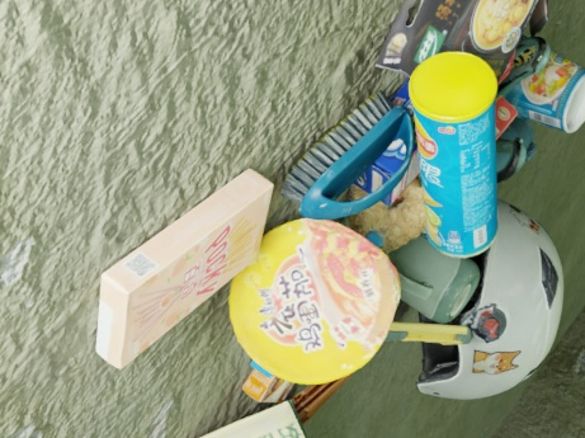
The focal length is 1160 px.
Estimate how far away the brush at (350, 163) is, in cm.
98.4
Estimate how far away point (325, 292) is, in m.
0.961
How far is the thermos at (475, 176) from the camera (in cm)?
132.2
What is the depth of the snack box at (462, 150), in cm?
115.1
